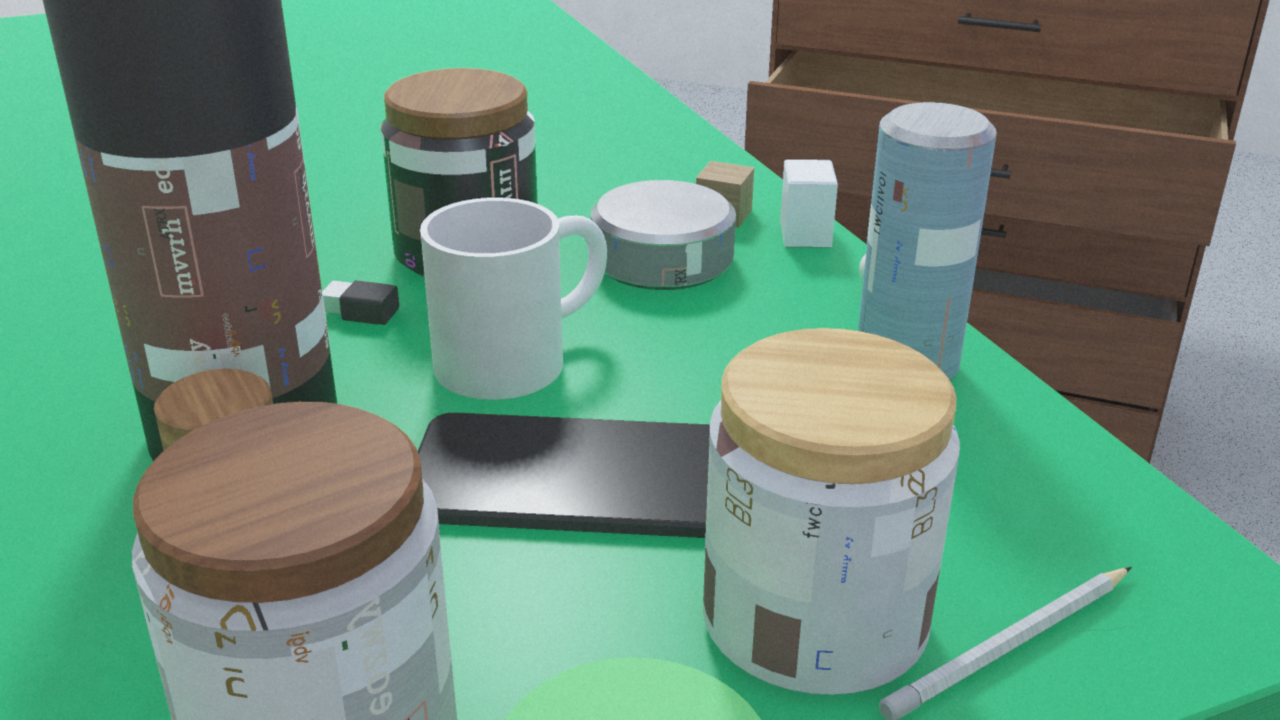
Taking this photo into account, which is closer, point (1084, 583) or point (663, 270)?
point (1084, 583)

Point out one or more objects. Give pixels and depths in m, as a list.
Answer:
- mug (501, 293): 0.601 m

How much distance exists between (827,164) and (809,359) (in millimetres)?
352

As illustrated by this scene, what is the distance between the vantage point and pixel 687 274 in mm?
723

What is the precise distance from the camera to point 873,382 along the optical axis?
439mm

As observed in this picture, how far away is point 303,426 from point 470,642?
131mm

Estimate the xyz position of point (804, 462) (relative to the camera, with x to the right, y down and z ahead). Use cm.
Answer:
(5.3, 3.3, 41.1)

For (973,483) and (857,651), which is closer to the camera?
(857,651)

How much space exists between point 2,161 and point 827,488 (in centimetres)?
71.7

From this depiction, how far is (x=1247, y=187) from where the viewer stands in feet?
10.654

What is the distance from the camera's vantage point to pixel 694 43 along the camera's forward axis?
12.659 ft

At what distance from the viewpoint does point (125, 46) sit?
1.532 ft

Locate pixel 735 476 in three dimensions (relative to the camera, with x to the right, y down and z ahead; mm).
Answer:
(32, 39, 429)

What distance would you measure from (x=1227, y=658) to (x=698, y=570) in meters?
0.203

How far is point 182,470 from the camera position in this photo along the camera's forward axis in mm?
374

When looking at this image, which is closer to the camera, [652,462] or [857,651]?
[857,651]

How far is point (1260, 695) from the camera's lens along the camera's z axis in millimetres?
465

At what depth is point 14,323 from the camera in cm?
69.3
